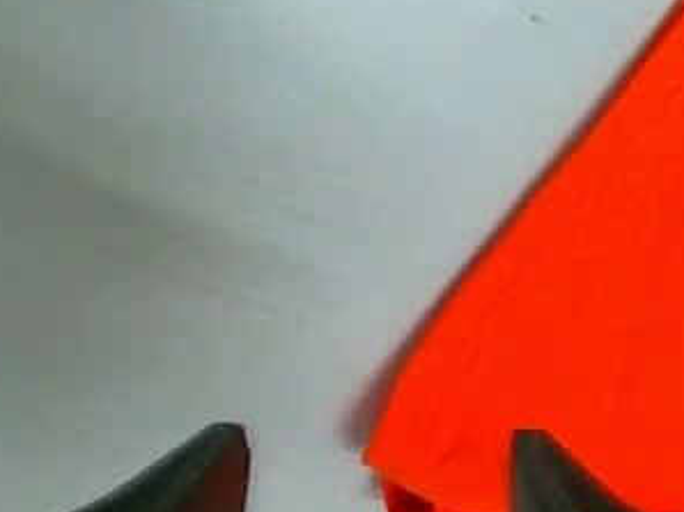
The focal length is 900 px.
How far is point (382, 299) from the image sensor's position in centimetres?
26.4

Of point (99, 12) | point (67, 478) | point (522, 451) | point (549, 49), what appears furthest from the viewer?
point (67, 478)

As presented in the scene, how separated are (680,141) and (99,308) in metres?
0.169

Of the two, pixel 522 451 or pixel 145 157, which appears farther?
pixel 145 157

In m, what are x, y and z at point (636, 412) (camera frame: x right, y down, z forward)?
(0.098, 0.051, 0.289)

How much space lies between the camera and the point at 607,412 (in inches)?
11.28

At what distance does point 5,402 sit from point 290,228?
0.303 feet

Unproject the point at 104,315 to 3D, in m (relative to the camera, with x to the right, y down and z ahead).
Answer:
(-0.063, 0.016, 0.247)

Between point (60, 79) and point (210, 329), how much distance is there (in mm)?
78

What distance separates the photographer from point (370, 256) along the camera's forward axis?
25.6 centimetres

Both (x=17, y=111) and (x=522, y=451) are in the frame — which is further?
(x=17, y=111)

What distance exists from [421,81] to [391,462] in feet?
0.395

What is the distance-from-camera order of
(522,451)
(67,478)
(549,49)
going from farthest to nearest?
1. (67,478)
2. (549,49)
3. (522,451)

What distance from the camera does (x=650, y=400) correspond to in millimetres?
288

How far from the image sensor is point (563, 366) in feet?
0.909

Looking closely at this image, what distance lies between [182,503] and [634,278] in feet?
0.647

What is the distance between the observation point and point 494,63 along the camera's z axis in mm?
238

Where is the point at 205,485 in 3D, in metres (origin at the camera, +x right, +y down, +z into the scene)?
(-0.018, 0.030, 0.118)

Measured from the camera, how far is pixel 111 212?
0.234 meters

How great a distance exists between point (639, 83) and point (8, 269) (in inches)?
6.84

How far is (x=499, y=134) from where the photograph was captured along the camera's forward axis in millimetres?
248

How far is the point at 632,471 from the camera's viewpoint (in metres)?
0.299
